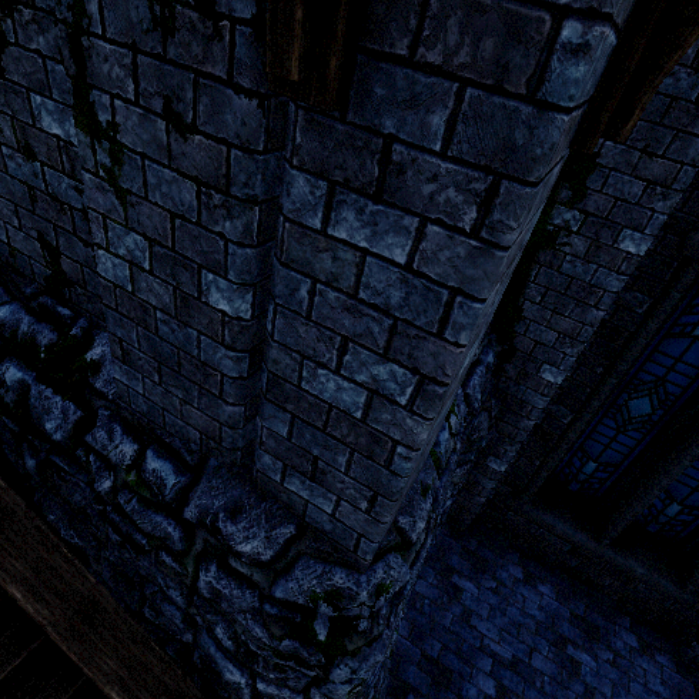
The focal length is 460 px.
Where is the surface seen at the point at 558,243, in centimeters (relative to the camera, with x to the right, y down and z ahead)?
(187, -95, 403)

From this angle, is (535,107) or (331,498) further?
(331,498)

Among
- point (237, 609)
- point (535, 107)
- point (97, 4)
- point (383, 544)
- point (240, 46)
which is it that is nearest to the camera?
point (535, 107)

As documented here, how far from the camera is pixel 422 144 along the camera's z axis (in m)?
1.30

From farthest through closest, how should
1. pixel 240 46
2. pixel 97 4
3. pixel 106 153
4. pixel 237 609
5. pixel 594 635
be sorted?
pixel 594 635, pixel 237 609, pixel 106 153, pixel 97 4, pixel 240 46

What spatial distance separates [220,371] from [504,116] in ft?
5.55

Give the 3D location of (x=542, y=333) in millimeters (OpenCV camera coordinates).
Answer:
(1925, -162, 4491)

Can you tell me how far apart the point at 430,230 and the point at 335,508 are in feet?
5.12

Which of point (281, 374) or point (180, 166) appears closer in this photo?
point (180, 166)

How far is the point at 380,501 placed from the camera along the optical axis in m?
2.16

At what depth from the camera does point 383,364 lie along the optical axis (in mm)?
1756

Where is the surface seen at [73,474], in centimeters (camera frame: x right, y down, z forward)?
(-191, 87, 322)

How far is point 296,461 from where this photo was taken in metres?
2.34

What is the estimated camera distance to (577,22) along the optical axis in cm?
101

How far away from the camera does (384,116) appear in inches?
51.8

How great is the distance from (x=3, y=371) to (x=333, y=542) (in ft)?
8.51

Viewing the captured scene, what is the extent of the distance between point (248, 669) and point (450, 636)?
3086 millimetres

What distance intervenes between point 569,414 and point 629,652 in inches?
124

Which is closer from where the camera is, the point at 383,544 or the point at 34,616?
the point at 383,544

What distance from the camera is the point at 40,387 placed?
315 centimetres

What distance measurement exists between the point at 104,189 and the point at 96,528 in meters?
2.62

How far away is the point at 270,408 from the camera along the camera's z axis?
224cm

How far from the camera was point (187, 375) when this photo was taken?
96.7 inches
